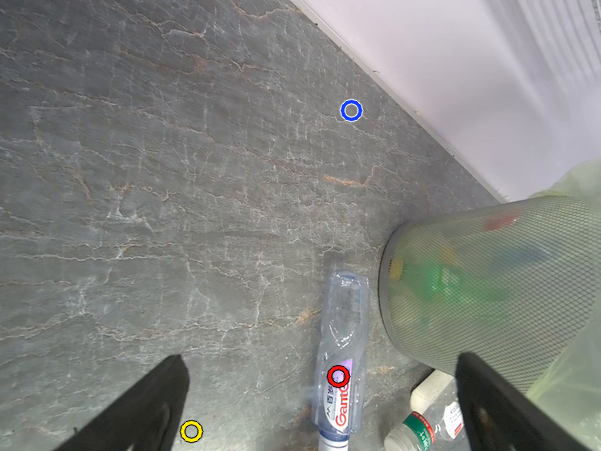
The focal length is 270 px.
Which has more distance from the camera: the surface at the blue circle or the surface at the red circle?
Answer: the surface at the blue circle
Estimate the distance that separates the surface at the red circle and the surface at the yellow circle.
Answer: 5.7 in
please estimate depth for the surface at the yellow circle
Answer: 10.0 in
